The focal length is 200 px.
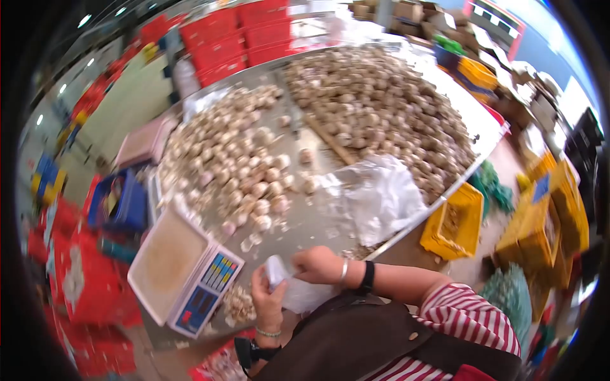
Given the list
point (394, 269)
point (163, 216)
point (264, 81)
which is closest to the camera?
point (394, 269)

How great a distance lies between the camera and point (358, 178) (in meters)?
0.654

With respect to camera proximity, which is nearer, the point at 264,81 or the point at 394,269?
the point at 394,269

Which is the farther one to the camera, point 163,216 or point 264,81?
point 264,81

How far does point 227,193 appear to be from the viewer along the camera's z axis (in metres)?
0.624

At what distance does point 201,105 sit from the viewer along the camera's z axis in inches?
32.99

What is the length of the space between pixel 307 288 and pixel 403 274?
21.2 centimetres

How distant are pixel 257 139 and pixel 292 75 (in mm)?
444

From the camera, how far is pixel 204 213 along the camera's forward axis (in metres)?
0.626

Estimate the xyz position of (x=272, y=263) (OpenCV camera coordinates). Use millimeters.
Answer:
(-80, 144, 371)

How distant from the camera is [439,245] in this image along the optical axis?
1071 mm

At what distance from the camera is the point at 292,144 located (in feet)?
2.534

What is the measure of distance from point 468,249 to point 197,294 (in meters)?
1.496

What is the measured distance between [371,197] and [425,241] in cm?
90.3

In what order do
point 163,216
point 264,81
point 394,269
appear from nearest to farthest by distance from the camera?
point 394,269 < point 163,216 < point 264,81

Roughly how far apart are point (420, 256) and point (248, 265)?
1199mm

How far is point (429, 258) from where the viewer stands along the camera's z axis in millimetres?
1205

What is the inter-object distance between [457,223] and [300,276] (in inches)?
59.03

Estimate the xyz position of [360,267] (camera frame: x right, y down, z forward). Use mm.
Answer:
(97, 151, 360)

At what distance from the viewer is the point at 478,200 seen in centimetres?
112.6

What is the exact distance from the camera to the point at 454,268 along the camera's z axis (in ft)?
3.744

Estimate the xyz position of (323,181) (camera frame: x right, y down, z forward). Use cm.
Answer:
(3.7, -3.7, 65.7)
